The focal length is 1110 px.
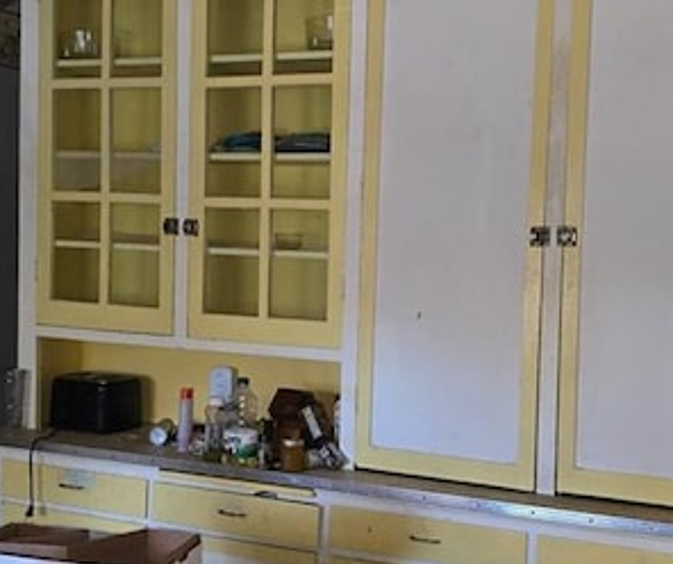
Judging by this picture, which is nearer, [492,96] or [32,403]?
[492,96]

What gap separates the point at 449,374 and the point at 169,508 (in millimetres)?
898

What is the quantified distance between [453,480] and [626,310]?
0.62 metres

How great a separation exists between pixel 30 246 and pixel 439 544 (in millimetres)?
1535

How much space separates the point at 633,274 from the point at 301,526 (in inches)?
42.8

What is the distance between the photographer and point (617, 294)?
108 inches

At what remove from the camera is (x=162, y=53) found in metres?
3.23

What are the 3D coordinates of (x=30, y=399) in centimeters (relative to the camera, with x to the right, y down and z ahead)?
(-96, 37, 341)

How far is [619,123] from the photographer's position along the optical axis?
2722mm

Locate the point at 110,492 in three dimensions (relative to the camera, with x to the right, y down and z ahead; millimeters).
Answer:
(-663, 616, 3195)

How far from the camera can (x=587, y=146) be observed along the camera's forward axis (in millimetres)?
2745

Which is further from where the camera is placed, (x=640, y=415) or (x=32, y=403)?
(x=32, y=403)

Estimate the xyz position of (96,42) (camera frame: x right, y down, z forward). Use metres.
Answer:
(-0.73, -0.73, 3.35)

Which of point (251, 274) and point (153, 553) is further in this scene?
point (251, 274)

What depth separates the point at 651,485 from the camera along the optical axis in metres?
2.71

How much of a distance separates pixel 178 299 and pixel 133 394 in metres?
0.45

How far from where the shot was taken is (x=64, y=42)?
338 centimetres

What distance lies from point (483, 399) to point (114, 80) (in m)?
1.45

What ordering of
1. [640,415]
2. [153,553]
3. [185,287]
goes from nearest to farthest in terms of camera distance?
[153,553]
[640,415]
[185,287]

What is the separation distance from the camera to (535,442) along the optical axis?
281 centimetres

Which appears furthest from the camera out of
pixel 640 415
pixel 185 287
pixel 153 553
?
pixel 185 287

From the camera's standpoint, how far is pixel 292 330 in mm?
3093

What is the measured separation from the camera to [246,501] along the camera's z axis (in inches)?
120
